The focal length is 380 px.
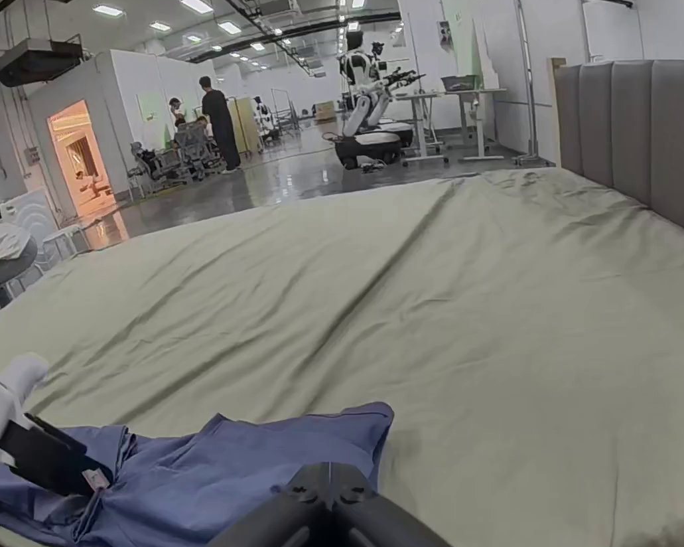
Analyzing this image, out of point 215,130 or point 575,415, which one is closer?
point 575,415

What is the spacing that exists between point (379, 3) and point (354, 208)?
26.778ft

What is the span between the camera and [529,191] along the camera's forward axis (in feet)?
3.032

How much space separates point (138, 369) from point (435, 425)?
16.12 inches

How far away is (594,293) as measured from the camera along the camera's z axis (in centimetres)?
46.3

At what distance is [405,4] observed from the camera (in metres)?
5.108

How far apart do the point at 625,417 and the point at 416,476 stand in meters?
0.211

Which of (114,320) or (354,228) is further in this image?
(354,228)

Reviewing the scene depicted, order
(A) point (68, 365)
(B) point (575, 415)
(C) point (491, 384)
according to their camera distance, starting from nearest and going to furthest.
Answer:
(B) point (575, 415) → (C) point (491, 384) → (A) point (68, 365)

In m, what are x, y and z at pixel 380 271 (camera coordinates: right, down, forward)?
(0.062, -0.004, 0.609)

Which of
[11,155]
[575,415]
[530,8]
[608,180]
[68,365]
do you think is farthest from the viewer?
[11,155]

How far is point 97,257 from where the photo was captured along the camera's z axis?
1.185 metres

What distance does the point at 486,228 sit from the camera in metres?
0.731

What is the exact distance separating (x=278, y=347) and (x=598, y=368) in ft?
1.264

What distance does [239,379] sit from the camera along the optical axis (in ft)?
1.399

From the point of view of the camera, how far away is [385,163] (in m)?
4.039

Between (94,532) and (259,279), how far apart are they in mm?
507

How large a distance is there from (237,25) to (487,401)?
8.977 metres

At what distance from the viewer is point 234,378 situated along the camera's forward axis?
43.0 cm

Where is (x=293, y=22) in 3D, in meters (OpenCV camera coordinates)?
(-1.002, -5.561, 7.173)

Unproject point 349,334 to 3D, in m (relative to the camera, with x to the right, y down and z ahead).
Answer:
(0.010, 0.077, 0.476)

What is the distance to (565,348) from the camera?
0.380 metres

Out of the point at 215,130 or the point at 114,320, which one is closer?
the point at 114,320
